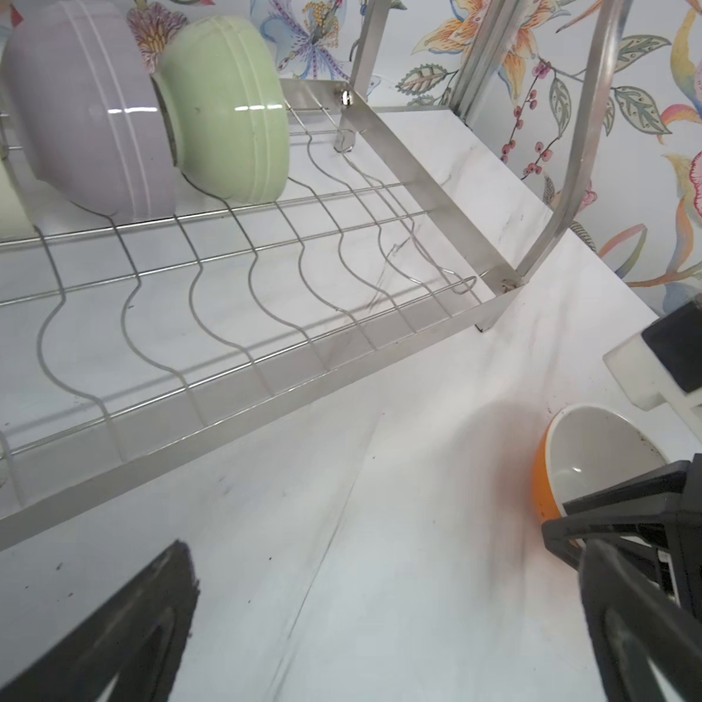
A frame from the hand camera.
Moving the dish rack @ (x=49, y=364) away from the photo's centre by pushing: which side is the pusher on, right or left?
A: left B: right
B
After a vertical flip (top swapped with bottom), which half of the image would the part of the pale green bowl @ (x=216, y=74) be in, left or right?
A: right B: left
B
